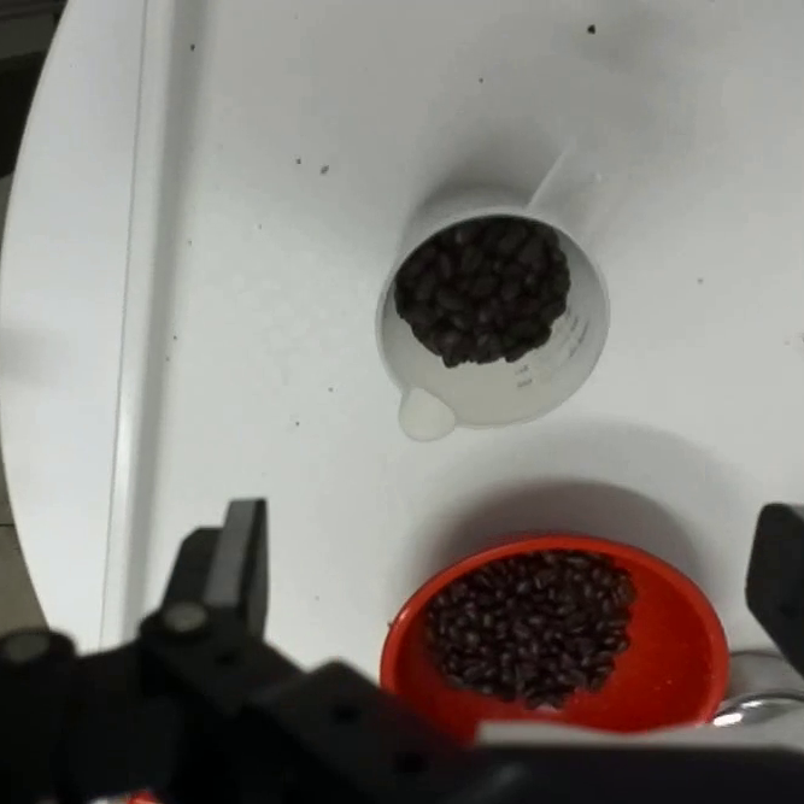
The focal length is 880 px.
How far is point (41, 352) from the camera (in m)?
0.439
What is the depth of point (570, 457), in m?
0.444
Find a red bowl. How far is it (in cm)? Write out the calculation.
Position in the image: (662, 691)
Opposite edges: (383, 647), (720, 624)
Apparent span = sqrt((720 - 383)^2 + (647 - 624)^2) = 338 px
Physical span: about 16.4 cm
Depth = focal length * physical span / apparent span = 880 * 16.4 / 338 = 42.7 cm
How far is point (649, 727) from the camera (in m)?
0.479
